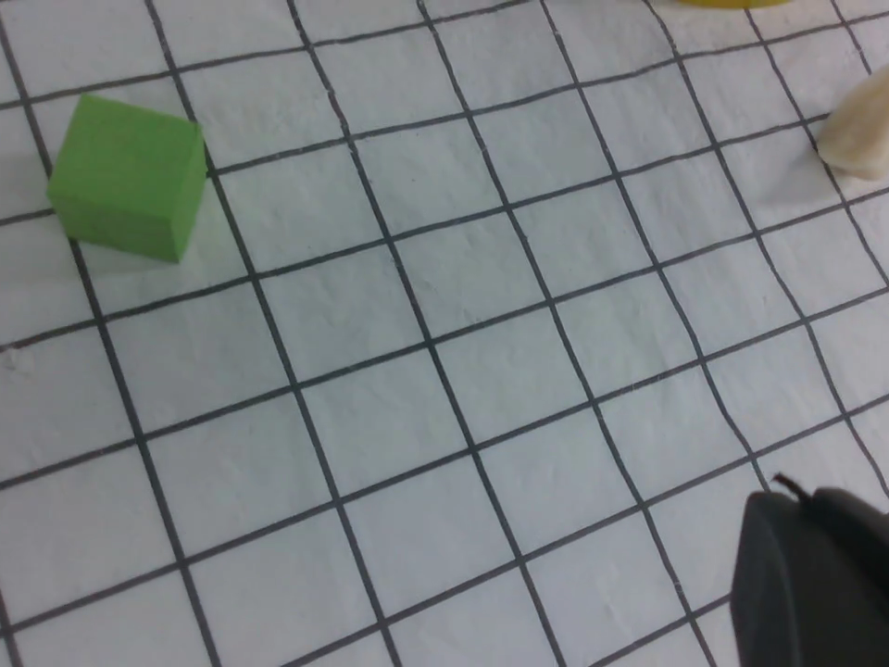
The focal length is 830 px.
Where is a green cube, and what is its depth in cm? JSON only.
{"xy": [128, 174], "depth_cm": 23.9}
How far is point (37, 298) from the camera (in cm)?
25.6
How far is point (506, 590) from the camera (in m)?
0.266
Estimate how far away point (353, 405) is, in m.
0.272
